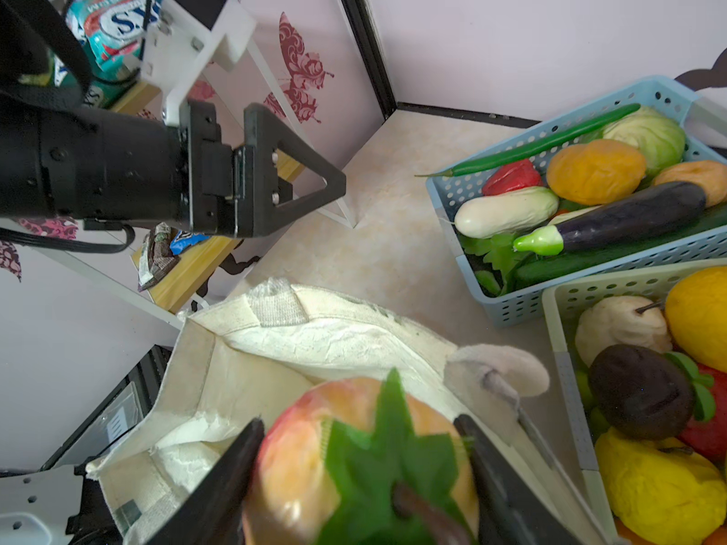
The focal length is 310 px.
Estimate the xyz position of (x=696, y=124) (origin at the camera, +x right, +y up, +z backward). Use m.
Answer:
(0.373, 0.156, -0.340)

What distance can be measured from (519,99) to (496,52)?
3.32 inches

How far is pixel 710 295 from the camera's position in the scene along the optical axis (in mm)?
223

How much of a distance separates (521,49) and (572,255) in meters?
0.358

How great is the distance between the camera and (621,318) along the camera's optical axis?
0.255 meters

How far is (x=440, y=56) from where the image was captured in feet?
1.881

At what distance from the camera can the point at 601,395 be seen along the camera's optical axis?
23.2cm

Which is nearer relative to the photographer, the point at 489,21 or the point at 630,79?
the point at 630,79

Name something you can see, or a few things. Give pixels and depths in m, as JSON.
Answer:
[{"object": "fruit", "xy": [304, 448], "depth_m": 0.068}]

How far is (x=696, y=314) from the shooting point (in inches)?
8.94

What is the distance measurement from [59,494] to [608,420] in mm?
472

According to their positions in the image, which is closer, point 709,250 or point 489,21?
point 709,250

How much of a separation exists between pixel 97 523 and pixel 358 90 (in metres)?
0.768

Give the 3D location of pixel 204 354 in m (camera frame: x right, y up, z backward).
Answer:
(-0.118, -0.056, -0.226)

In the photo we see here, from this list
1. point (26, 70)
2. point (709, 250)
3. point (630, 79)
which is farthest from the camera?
point (630, 79)

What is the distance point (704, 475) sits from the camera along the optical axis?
0.207 m

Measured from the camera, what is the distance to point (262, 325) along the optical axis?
21.5cm

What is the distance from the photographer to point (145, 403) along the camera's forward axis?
0.546m
